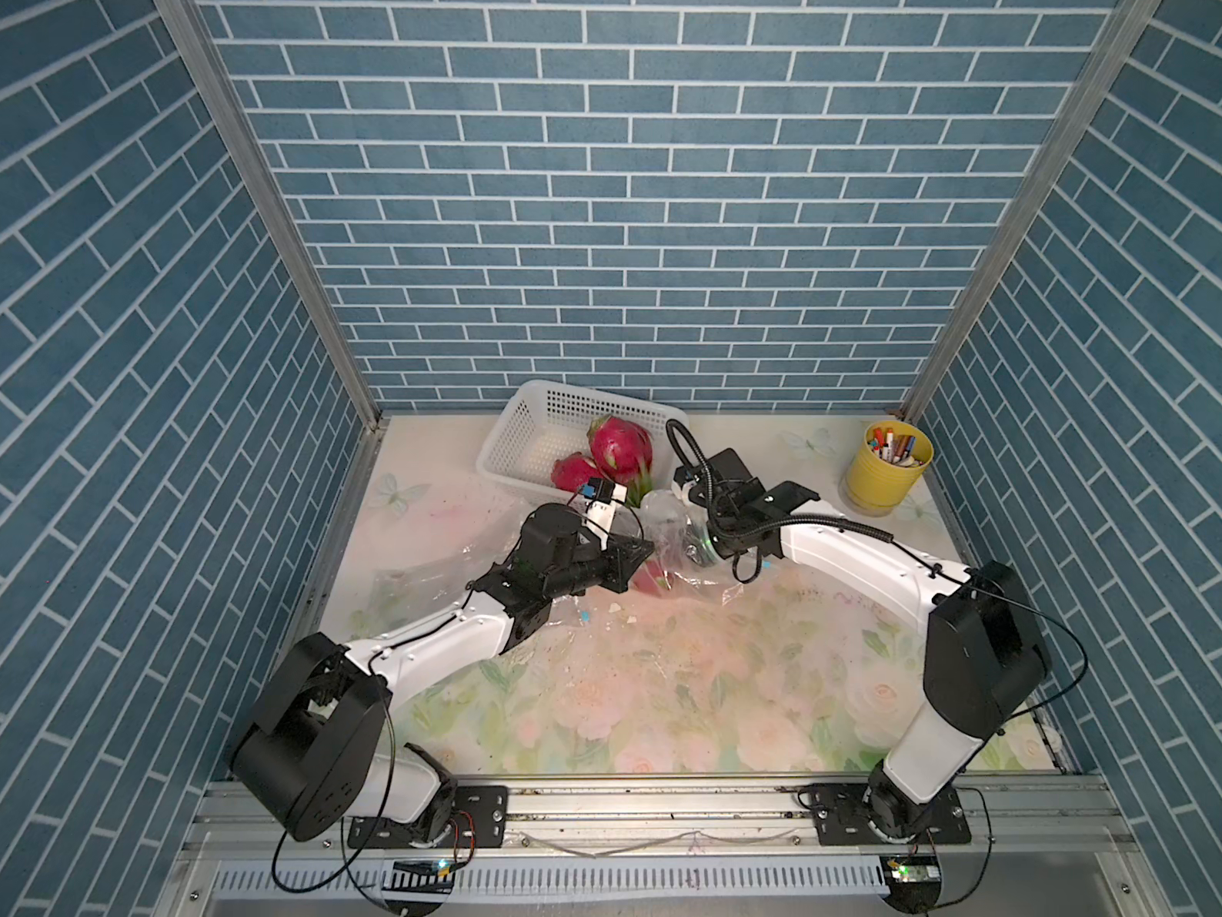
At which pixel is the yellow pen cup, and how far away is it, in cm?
(889, 456), 102.8 cm
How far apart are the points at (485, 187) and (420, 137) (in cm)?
11.0
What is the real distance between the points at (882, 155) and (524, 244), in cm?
58.0
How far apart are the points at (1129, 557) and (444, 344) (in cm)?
114.3
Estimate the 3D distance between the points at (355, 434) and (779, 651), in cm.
96.1
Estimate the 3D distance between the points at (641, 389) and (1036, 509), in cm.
73.2
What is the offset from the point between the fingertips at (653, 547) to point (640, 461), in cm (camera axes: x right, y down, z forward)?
-1.3, -12.5, 17.3
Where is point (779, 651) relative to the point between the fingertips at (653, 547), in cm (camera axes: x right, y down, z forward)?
20.5, 17.9, 8.0
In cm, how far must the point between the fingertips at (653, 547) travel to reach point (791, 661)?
30.1
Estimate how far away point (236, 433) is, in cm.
82.8
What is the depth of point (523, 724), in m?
0.830
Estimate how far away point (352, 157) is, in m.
0.860
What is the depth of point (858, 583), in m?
0.559
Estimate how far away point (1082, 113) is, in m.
0.798
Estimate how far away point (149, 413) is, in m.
0.672
